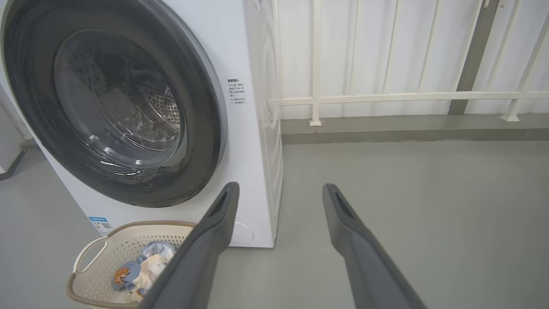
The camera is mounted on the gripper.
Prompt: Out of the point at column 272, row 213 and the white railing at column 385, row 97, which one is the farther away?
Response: That would be the white railing at column 385, row 97.

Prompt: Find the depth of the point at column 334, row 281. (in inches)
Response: Depth: 20.7 inches.

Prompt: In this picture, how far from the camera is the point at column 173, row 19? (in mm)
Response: Roughly 329 millimetres from the viewpoint.

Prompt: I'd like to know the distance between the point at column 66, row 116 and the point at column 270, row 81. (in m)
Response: About 0.485 metres, straight-line.

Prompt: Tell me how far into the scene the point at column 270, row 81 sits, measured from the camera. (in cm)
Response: Depth: 58.1 centimetres.

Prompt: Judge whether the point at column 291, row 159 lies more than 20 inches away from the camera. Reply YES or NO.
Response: YES

